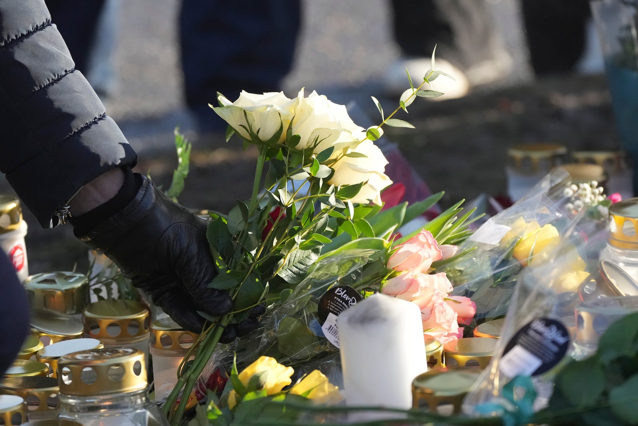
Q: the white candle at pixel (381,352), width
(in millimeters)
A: 65 millimeters
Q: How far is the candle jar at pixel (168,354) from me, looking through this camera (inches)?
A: 39.9 inches
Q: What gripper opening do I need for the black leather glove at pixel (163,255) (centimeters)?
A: 8.6 centimeters
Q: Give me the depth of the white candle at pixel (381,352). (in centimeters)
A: 83.5 centimeters
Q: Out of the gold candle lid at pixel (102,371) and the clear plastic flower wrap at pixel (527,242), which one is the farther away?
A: the clear plastic flower wrap
